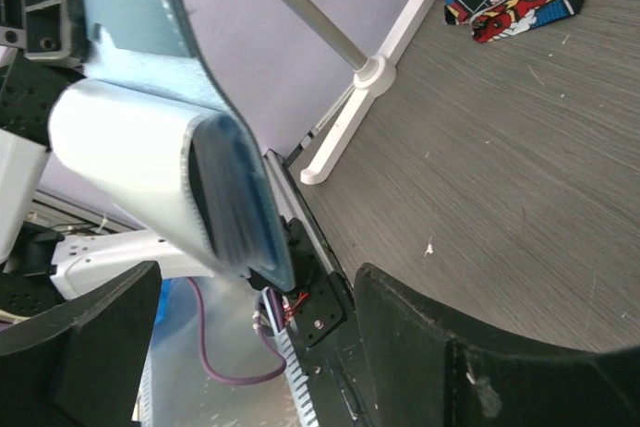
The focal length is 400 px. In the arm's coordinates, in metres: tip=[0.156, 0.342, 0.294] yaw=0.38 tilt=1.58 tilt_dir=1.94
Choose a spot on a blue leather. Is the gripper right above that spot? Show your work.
Blue leather: pixel (145, 56)
Where the gripper would land: (542, 410)
Gap right in the picture ≈ 0.024 m, ignoring height (the point only appears left of the landing spot because of the viewpoint)
Gap up in the picture ≈ 0.040 m
Picture right, in the arm's axes = (cos(yaw), sin(yaw)) = (cos(0.38), sin(0.38)) = (0.929, 0.371)
Picture up, in the arm's axes = (-sin(yaw), cos(yaw)) = (-0.371, 0.929)
Move = gap right · picture right + gap up · picture up = 0.024 · (0.929, 0.371) + 0.040 · (-0.371, 0.929) = (0.007, 0.046) m
New position = tip + move = (0.156, 0.342) + (0.007, 0.046) = (0.163, 0.388) m
Distance to move = √(0.007² + 0.046²) = 0.047 m
Lined up (within 0.02 m)? 0.047 ≥ 0.02, so no
